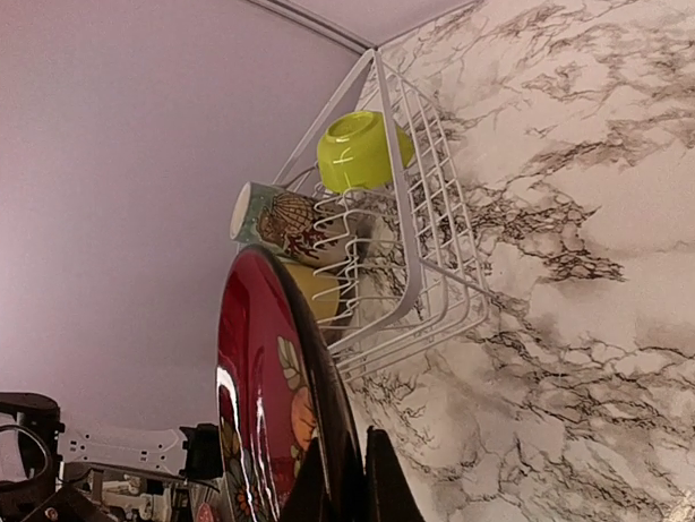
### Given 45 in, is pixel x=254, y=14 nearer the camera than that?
yes

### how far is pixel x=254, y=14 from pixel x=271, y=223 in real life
roughly 18.8 in

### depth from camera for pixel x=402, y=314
roughly 9.1 in

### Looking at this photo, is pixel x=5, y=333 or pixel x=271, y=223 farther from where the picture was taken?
pixel x=5, y=333

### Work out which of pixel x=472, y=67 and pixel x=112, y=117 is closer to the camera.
pixel x=472, y=67

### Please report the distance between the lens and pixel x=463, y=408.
roughly 11.7 in

